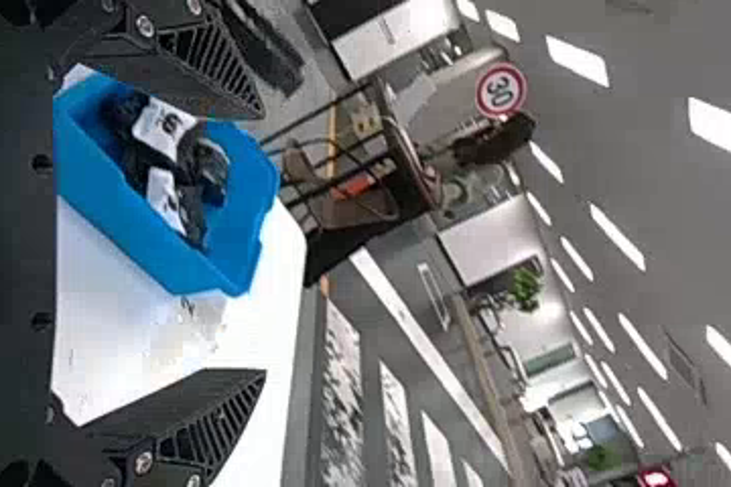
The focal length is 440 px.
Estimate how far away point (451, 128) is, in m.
5.598
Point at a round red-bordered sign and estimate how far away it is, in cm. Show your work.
Pixel: (500, 90)
Edge pixels: (478, 90), (526, 90)
Span in the image = 526 - 478 = 48 px
Actual span: about 39.7 cm
Depth = focal length * actual span / span in the image = 440 * 39.7 / 48 = 363.9 cm
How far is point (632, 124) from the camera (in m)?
3.671
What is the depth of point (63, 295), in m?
0.351
